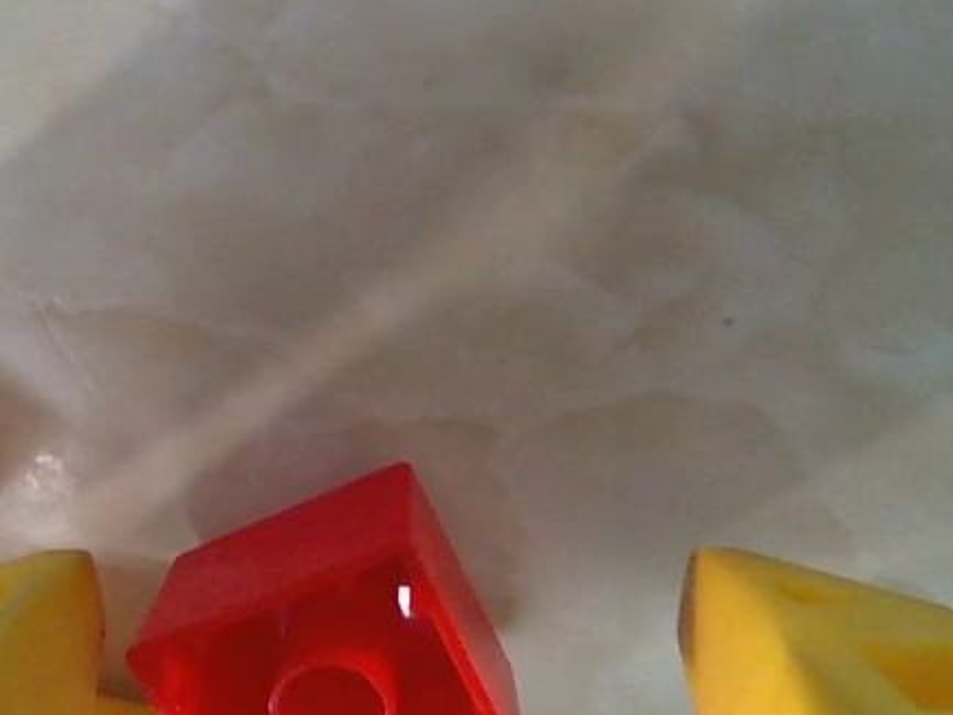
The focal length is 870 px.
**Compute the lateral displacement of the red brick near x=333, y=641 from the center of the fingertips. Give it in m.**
Left 0.006 metres.

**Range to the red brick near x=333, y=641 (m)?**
0.089 metres.

